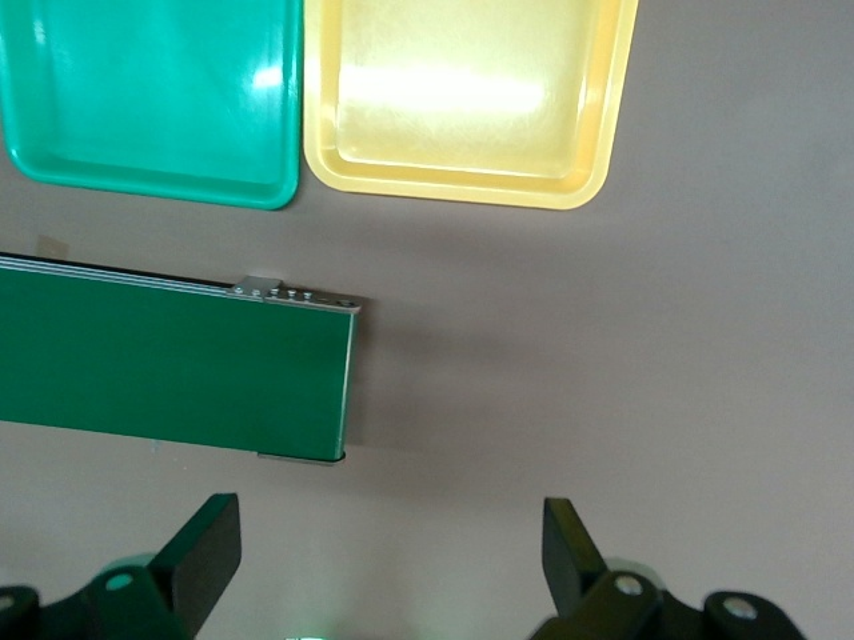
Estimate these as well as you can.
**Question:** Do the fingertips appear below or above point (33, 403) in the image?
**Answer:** The fingertips appear below point (33, 403) in the image.

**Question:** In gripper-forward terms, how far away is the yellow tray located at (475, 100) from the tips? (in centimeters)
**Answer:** Around 32.0cm to go.

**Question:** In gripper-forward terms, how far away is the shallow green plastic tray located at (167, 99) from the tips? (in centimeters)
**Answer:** Around 32.1cm to go.

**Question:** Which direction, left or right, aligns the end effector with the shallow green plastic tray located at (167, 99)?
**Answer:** Looks like left.

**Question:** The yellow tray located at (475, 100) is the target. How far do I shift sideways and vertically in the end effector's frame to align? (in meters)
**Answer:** In the end effector's frame, pointing the fingers straight at the yellow tray located at (475, 100) calls for a shift of 0.054m right and 0.221m up.

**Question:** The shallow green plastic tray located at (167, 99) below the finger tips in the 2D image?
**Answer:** No.

